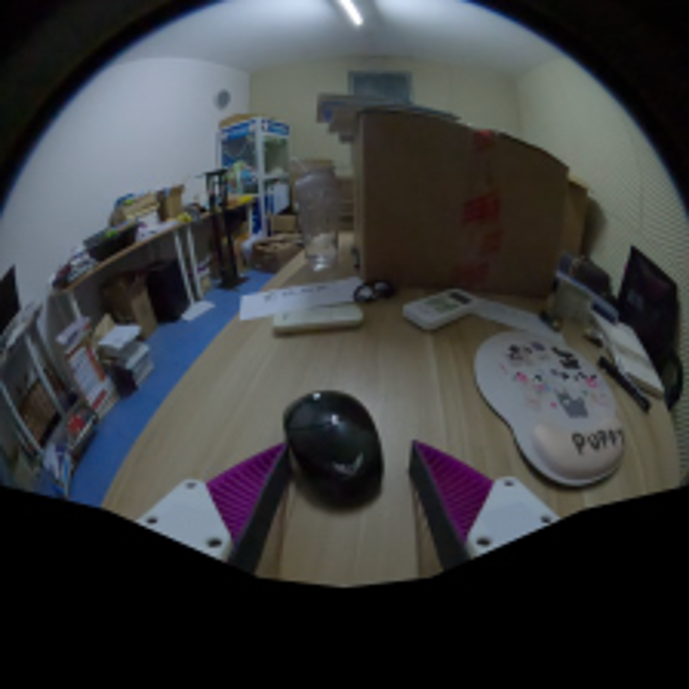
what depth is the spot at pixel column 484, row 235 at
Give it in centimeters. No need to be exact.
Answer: 39
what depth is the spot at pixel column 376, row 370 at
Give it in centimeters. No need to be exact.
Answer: 29
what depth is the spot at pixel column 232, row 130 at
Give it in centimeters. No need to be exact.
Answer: 230
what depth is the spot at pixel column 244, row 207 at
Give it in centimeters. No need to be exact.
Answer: 253
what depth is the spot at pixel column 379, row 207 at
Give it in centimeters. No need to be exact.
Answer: 39
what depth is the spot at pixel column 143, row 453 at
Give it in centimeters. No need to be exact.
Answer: 18
